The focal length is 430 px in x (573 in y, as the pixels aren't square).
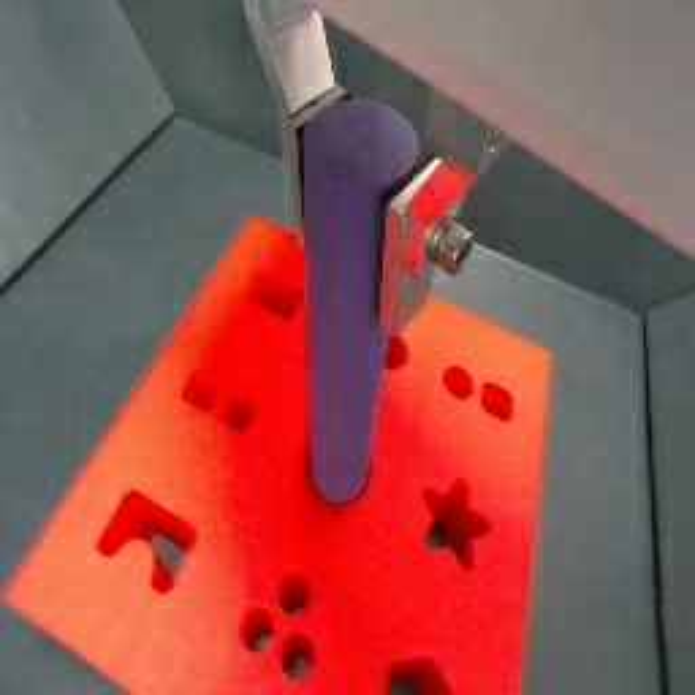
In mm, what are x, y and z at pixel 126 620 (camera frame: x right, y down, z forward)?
(-97, 93, 191)

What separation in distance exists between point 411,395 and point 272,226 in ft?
0.470

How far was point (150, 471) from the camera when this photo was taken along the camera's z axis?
0.737ft

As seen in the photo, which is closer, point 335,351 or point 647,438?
point 335,351

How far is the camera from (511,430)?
255mm

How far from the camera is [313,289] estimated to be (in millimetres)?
137

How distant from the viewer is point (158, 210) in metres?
0.392

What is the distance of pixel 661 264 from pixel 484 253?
0.141 m

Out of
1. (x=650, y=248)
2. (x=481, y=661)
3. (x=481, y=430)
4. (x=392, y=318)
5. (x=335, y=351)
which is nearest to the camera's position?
(x=392, y=318)

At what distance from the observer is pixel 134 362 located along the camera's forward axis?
314mm

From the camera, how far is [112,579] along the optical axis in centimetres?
19.9

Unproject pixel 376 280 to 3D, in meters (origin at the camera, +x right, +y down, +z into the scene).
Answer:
(0.011, -0.015, 0.130)

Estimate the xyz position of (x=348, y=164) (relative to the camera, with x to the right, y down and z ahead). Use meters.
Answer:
(0.002, -0.036, 0.110)

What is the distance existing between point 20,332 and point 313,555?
0.875 feet

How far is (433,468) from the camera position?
23.9 centimetres

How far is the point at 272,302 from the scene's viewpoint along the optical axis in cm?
30.9

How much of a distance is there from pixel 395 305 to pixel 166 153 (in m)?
0.391

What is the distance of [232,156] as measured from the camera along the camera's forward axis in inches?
17.25

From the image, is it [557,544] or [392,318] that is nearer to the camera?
[392,318]

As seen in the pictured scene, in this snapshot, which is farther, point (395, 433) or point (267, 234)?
point (267, 234)

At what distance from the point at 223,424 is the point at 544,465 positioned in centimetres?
22.3

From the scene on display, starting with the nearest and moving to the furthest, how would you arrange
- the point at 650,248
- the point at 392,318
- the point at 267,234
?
1. the point at 392,318
2. the point at 267,234
3. the point at 650,248

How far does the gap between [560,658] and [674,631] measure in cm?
6.8
